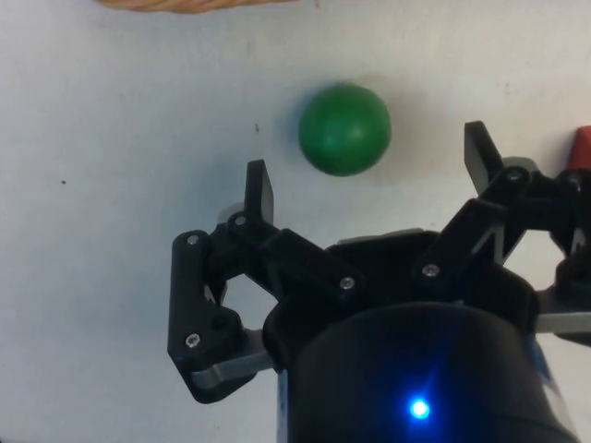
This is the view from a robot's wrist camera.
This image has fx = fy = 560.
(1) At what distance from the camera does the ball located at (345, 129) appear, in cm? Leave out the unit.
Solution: 25.0
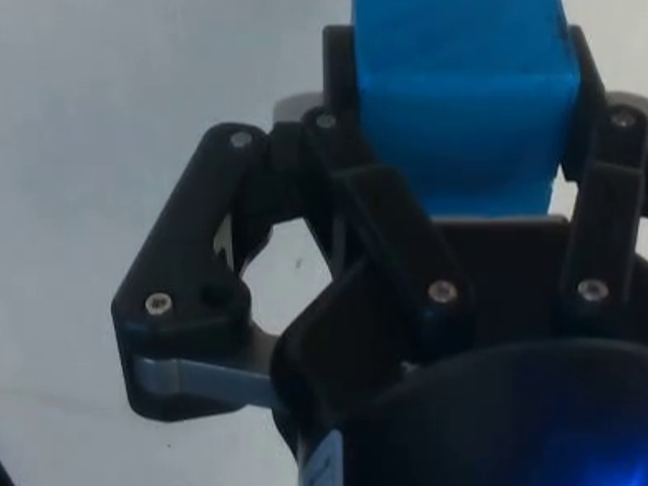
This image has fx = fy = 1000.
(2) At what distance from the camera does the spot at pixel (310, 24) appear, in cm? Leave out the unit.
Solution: 41.2
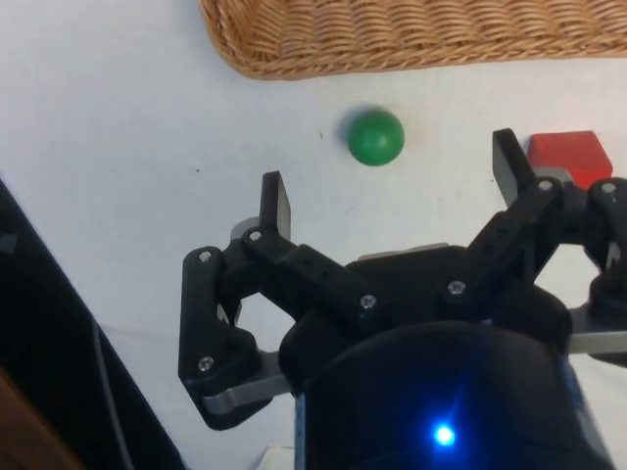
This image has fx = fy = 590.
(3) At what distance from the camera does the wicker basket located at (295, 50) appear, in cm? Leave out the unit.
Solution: 38.0
